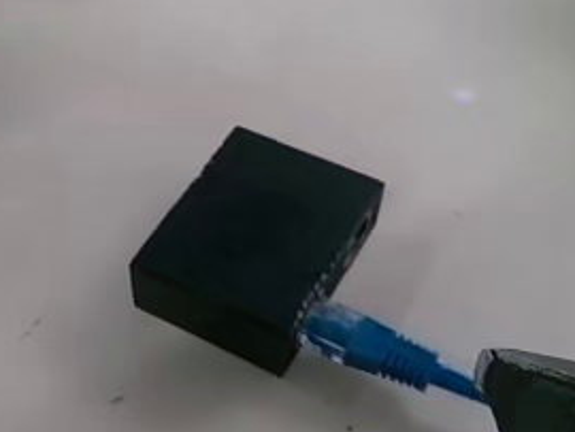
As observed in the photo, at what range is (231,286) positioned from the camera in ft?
0.63

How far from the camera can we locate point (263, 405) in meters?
0.20

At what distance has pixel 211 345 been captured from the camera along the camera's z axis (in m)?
0.20

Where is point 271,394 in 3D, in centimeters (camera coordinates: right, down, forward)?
(-0.4, 4.2, 19.7)

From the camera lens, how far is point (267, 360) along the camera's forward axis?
0.20m

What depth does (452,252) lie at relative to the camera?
8.99 inches

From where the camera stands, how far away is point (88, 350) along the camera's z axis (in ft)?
0.66

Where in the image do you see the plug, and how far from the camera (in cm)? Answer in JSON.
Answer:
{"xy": [371, 341], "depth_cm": 19.6}

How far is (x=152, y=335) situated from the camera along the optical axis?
0.20 meters

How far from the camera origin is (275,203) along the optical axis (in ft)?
0.69

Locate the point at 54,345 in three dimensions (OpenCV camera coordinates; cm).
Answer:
(-5.7, 3.2, 20.0)
